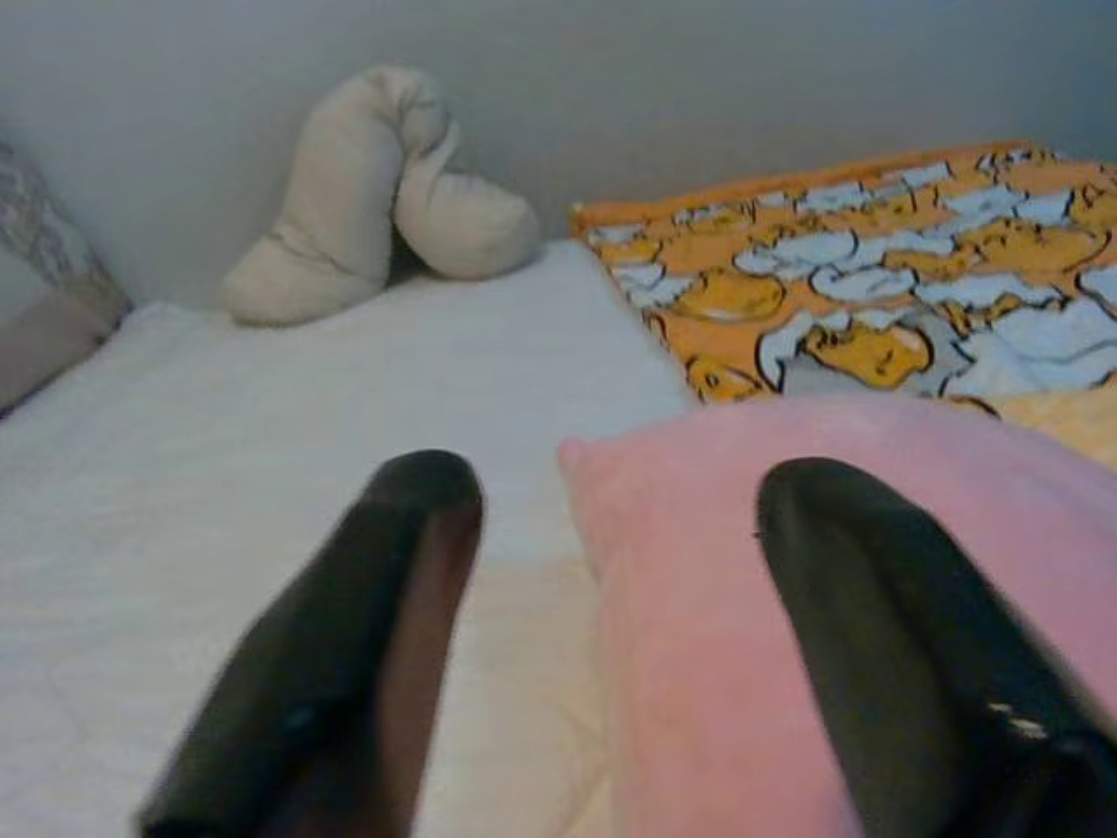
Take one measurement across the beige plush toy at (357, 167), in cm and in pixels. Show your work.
Physical size ≈ 29.0 cm
Edges: (338, 90), (385, 281)
Size in the image = √((385 − 338)² + (281 − 90)²) = 197 px
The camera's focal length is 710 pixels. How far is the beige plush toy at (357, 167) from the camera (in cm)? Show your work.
Distance = focal length × physical size / size in the image = 710 × 29.0 / 197 = 104.5 cm
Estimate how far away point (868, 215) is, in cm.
103.2
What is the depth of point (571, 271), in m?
1.064
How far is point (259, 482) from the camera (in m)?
0.655
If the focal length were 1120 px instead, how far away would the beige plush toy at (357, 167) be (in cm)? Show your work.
Distance = focal length × physical size / size in the image = 1120 × 29.0 / 197 = 164.9 cm
